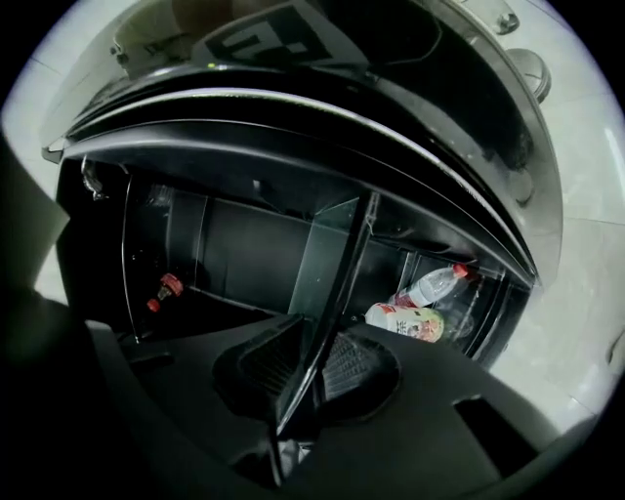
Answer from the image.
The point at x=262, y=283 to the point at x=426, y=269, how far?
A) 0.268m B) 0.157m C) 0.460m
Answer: C)
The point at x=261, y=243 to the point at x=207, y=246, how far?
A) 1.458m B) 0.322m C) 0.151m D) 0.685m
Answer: C)
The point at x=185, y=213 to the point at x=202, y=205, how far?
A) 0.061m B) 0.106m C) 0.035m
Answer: A)
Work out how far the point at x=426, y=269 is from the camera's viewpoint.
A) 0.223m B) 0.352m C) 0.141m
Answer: B)
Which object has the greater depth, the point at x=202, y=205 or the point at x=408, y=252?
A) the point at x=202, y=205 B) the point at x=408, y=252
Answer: B)
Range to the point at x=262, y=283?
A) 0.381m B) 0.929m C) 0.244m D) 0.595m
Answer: A)
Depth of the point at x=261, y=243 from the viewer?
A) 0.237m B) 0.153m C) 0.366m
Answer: C)
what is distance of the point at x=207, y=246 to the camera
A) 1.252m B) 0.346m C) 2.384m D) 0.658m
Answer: B)
